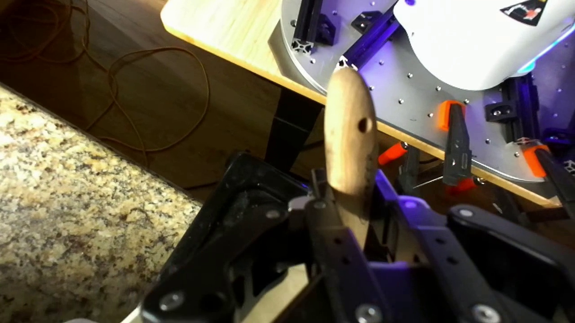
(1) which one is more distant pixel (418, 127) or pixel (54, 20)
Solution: pixel (54, 20)
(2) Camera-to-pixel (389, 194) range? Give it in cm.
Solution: 14.3 centimeters
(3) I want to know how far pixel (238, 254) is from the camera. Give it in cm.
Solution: 10.1 centimeters
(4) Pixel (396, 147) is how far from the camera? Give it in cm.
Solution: 52.8 centimeters
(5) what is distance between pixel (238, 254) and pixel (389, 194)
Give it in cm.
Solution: 7.4 centimeters
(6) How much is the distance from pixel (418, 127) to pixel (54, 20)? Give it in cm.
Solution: 151.6 centimeters
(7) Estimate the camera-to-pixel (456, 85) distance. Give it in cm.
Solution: 39.2 centimeters
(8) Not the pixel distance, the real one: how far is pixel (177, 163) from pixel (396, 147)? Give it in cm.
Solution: 92.8 centimeters
